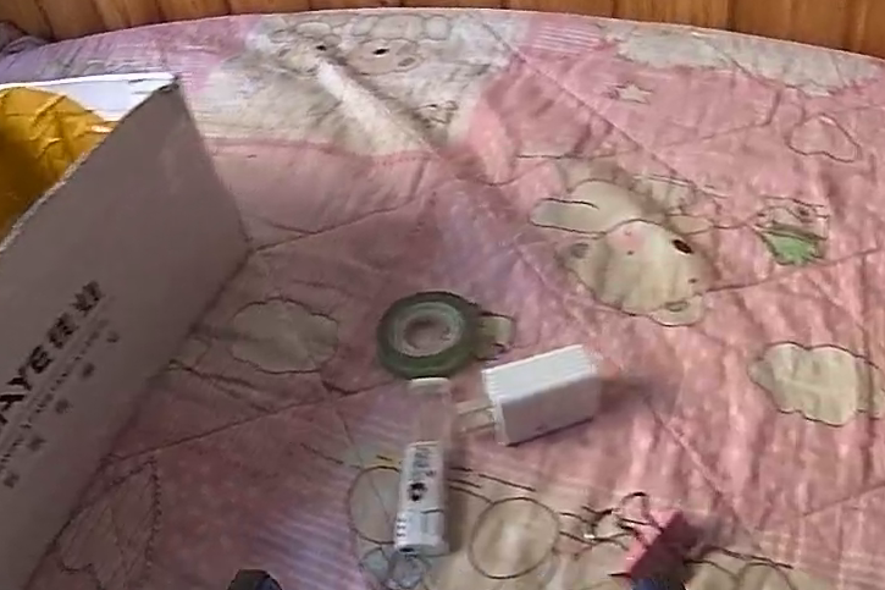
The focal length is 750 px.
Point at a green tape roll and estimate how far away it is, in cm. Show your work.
Position in the image: (431, 331)
Edges: (376, 338), (484, 331)
Span in pixels = √((484 - 376)² + (338 - 331)²) = 108 px
Physical span ≈ 5.1 cm
Distance = focal length · physical span / span in pixels = 750 · 5.1 / 108 = 35.4 cm
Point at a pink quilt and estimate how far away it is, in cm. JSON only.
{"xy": [858, 298], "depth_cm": 33.0}
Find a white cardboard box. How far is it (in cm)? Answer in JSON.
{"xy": [25, 381], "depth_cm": 28.1}
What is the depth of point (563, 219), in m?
0.389
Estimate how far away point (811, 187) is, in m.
0.379
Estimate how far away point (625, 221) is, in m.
0.380
